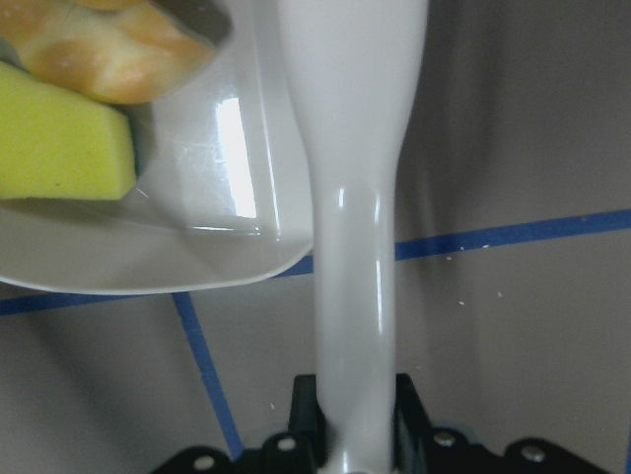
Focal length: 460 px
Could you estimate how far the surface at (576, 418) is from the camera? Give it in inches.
10.1 in
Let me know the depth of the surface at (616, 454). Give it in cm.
26.6 cm
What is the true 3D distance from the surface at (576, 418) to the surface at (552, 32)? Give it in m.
0.205 m
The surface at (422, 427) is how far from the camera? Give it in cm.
12.2 cm
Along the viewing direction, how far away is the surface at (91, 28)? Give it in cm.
16.3 cm
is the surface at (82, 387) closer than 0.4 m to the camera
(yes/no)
yes
